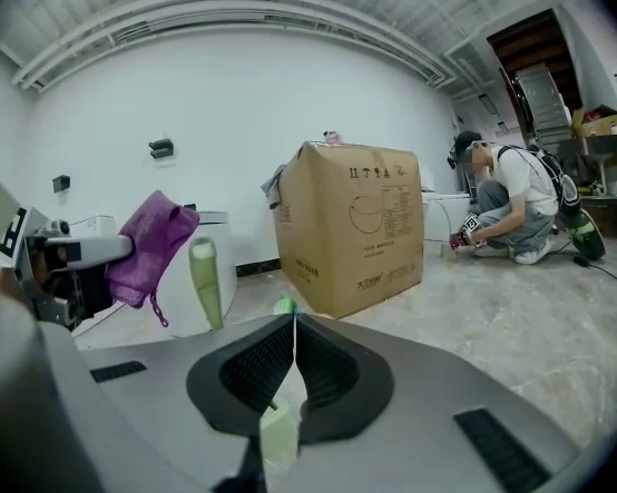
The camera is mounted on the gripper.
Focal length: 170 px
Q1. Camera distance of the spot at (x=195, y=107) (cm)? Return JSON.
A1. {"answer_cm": 89.6}

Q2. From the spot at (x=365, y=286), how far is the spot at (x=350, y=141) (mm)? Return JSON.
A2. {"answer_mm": 1383}

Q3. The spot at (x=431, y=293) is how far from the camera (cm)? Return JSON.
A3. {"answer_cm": 66.1}

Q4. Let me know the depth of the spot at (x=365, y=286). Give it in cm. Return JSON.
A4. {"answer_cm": 61.3}

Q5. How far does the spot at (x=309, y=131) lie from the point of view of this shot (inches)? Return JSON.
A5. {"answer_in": 49.0}

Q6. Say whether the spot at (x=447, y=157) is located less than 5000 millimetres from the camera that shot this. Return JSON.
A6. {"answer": true}

